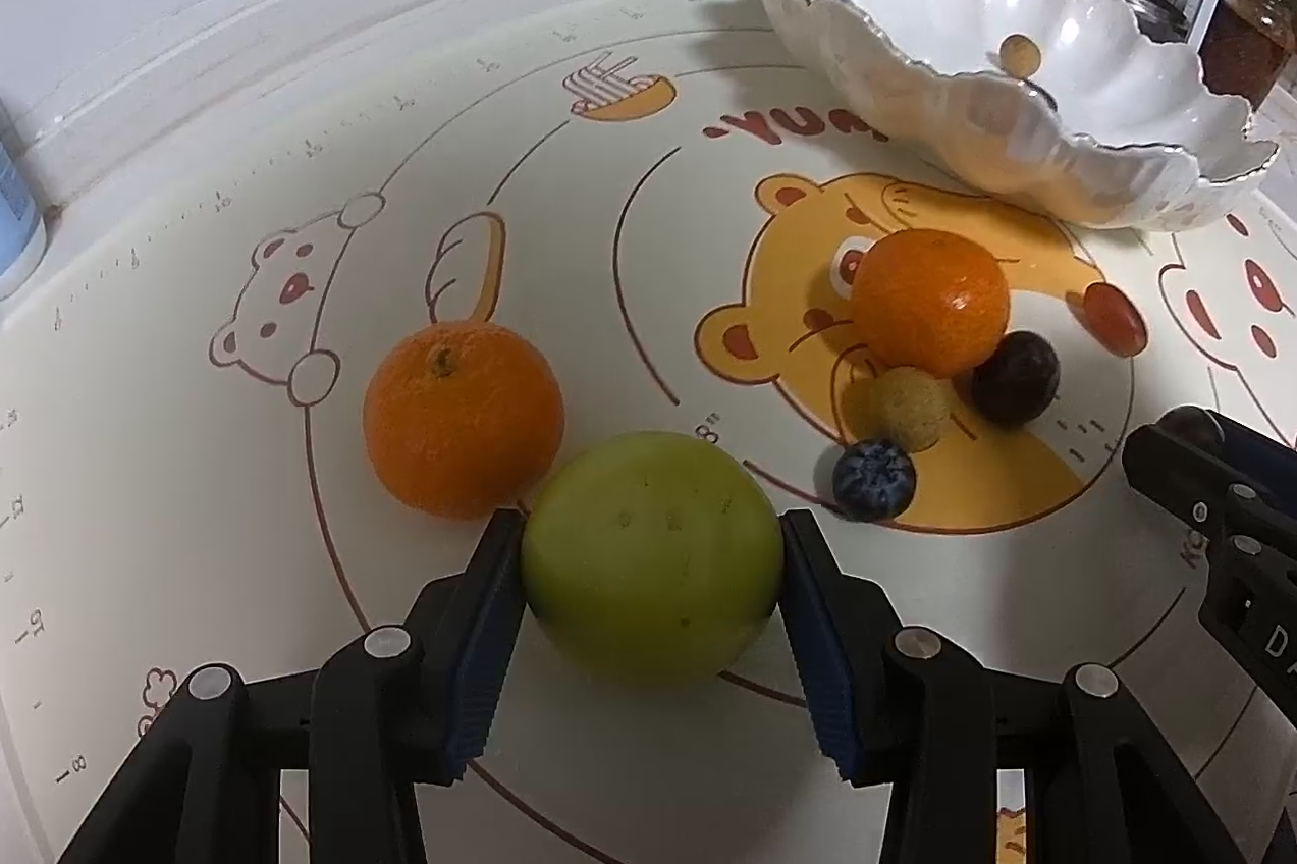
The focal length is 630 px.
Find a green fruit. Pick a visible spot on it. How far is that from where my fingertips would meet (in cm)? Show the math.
Where the fingertips would meet: pixel (650, 528), depth: about 13.1 cm
Green fruit: pixel (649, 548), depth: about 9.1 cm
Ahead = object depth - fingertip depth = 9.1 - 13.1 = -4.0 cm
Right of the fingertips: about 0.0 cm
Down from the fingertips: about -0.7 cm
Straight-line distance = sqrt(ahead^2 + right^2 + down^2) = sqrt((-4.0)^2 + 0.0^2 + (-0.7)^2) = 4.1 cm
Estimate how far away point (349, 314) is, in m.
0.186
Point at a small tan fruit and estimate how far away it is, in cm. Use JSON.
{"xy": [910, 401], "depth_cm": 15.0}
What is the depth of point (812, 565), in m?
0.091
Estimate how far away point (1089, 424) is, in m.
0.166
